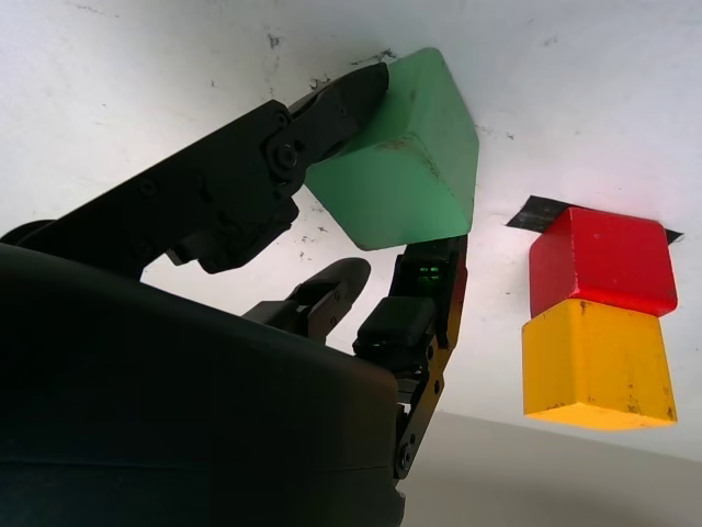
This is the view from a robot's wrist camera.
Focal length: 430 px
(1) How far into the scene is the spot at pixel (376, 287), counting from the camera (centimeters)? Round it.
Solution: 32 cm
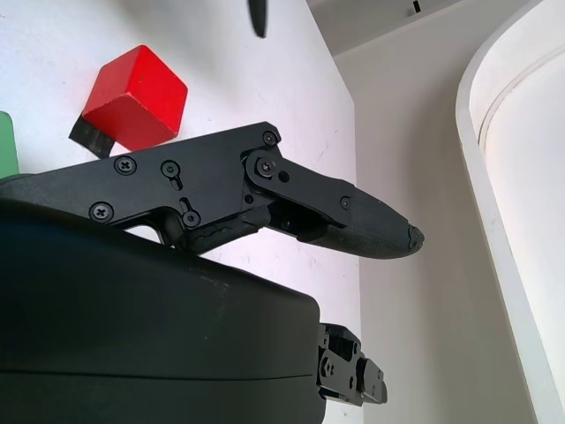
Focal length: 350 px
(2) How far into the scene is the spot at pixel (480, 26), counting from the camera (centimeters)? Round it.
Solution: 110 cm
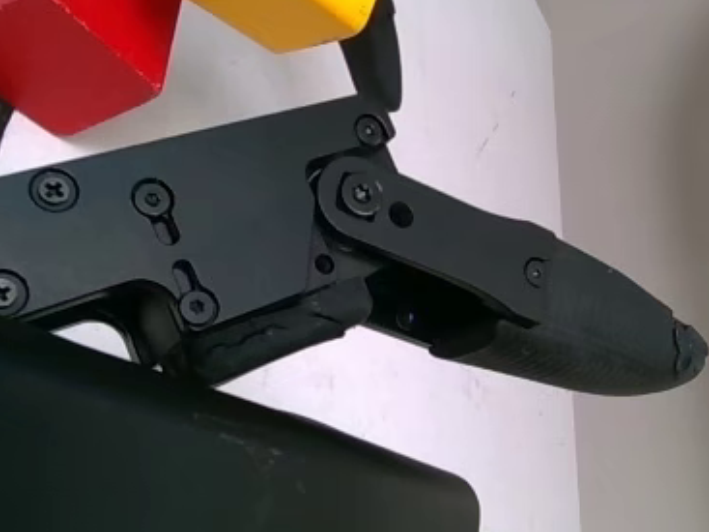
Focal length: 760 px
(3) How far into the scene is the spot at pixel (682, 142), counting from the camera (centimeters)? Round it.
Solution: 96 cm
